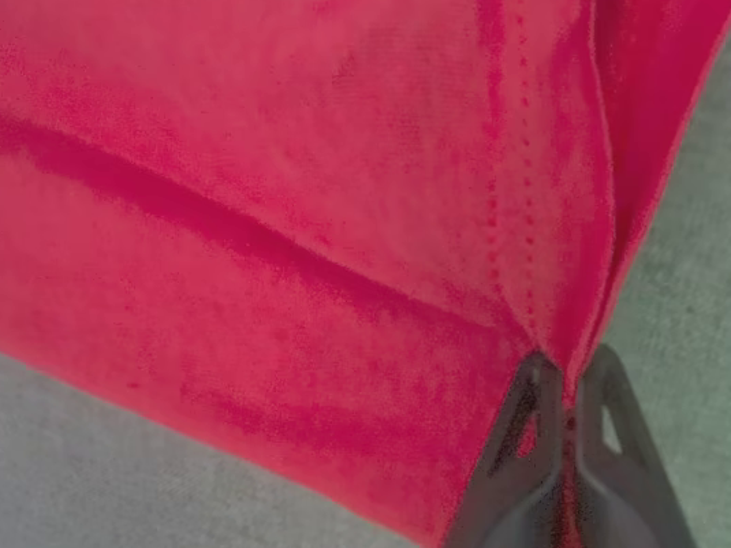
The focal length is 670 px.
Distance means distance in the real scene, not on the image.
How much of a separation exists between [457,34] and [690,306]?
58mm

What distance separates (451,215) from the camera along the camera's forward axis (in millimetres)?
112

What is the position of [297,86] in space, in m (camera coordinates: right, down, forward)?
(-0.011, -0.032, 0.120)

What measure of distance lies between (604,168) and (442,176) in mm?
28

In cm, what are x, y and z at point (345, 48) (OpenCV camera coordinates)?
(-0.3, -3.7, 11.4)

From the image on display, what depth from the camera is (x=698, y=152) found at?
94 mm

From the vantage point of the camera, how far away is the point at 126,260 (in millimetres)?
151

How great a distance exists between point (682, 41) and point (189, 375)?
0.376 ft

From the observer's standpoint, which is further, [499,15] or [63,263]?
[63,263]

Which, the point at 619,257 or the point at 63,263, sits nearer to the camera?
the point at 619,257

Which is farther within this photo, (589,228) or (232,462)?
(232,462)

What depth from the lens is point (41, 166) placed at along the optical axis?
15.7 centimetres

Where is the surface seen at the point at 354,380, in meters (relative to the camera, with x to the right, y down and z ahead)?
(-0.001, 0.020, 0.133)

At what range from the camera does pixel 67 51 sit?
0.14 meters

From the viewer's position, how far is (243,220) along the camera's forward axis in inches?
5.35

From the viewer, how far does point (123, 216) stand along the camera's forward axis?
14.9 cm

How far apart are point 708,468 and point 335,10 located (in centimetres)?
10.0

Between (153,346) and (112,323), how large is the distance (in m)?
0.01

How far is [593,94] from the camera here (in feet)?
0.31

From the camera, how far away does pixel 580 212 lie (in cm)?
9.8

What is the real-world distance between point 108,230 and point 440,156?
75 millimetres
